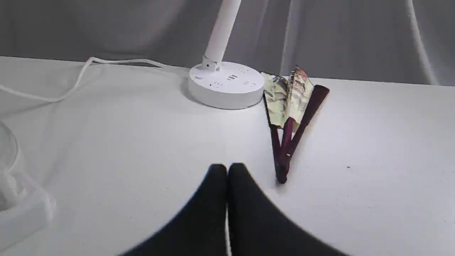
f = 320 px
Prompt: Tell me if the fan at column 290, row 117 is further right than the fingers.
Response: yes

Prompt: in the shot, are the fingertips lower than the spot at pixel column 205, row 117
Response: yes

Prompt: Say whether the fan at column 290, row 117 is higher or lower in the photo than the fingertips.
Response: higher

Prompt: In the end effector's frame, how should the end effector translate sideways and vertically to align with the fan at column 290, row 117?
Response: right by 11.2 cm, down by 12.4 cm

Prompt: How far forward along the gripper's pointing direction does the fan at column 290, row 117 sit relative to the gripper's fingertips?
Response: 38.7 cm

